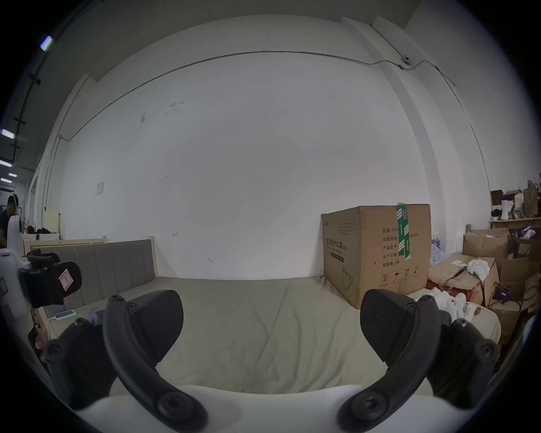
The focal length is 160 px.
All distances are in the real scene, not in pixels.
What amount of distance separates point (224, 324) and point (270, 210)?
2.878 ft

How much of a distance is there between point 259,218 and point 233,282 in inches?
21.55

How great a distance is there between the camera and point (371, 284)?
61.6 centimetres

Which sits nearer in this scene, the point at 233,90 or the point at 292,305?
the point at 292,305

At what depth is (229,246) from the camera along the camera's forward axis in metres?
1.248

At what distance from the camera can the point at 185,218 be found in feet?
4.148

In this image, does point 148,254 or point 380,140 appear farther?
point 380,140

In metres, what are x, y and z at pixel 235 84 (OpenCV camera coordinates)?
(-0.386, -1.441, 1.339)

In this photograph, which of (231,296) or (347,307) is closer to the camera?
(347,307)

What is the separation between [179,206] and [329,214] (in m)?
1.233

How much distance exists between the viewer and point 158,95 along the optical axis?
53.56 inches

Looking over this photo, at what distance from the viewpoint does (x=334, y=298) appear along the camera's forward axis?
0.776 meters

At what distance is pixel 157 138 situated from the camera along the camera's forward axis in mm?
1313

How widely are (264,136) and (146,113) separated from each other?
1.636 metres

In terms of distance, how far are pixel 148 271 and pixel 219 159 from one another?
3.862 ft

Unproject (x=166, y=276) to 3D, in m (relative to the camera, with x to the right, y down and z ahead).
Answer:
(-0.980, 0.558, 1.232)

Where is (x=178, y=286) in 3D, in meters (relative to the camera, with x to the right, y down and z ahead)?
(-0.689, 0.524, 1.001)

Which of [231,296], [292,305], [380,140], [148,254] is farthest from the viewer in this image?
[380,140]

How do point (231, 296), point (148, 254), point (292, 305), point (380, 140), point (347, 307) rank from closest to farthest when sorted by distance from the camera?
point (347, 307), point (292, 305), point (231, 296), point (148, 254), point (380, 140)

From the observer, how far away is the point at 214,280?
1202 mm

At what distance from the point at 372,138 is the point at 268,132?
1045 millimetres

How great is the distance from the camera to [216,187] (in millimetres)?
1276

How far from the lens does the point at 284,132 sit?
1293 millimetres
